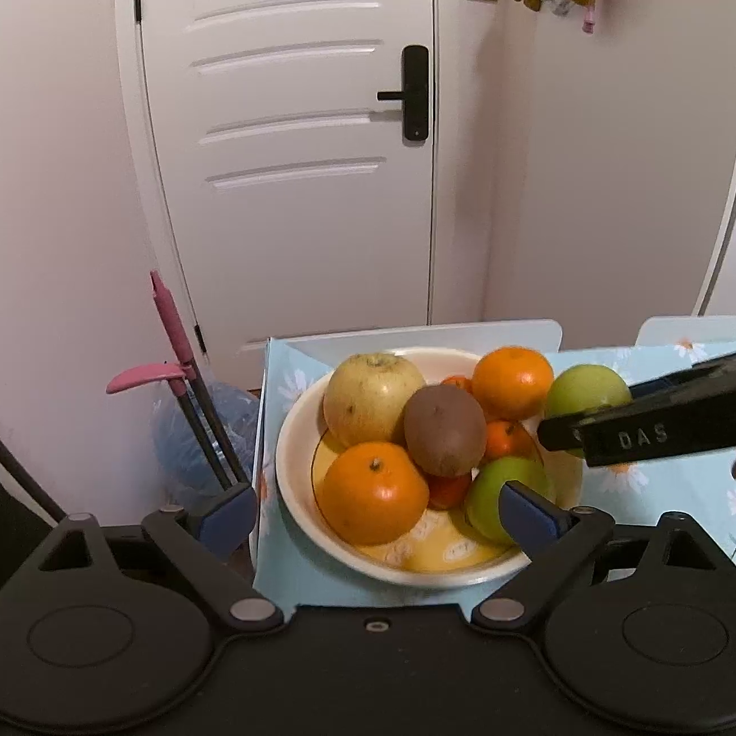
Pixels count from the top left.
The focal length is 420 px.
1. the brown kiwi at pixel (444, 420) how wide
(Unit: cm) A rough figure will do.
5
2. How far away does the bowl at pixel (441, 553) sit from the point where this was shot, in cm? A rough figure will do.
24
